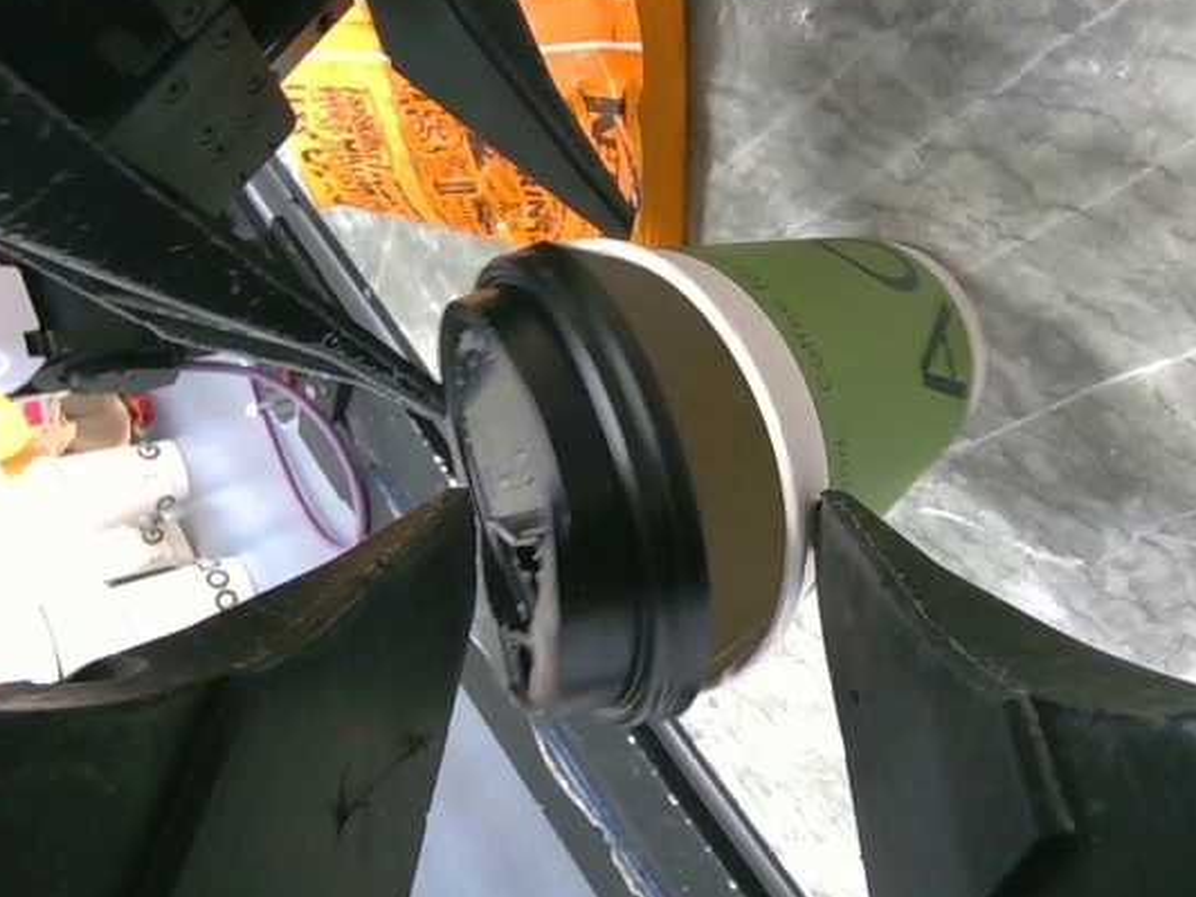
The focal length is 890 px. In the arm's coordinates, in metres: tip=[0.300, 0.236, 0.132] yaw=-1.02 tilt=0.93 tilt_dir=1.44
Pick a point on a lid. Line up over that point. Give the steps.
Lid: pixel (574, 464)
Spot straight below the gripper: (645, 507)
Error right in the picture ≈ 0.001 m
Error up in the picture ≈ 0.013 m
Picture right, in the arm's axes = (cos(yaw), sin(yaw)) = (cos(-1.02), sin(-1.02)) = (0.523, -0.852)
Picture up, in the arm's axes = (-sin(yaw), cos(yaw)) = (0.852, 0.523)
Move = error right · picture right + error up · picture up = 0.001 · (0.523, -0.852) + 0.013 · (0.852, 0.523) = (0.012, 0.006) m
Target = tip + move = (0.300, 0.236) + (0.012, 0.006) = (0.312, 0.242) m
Length of the move = √(0.012² + 0.006²) = 0.013 m
Lined up to begin with (within 0.02 m)? 0.013 < 0.02, so yes
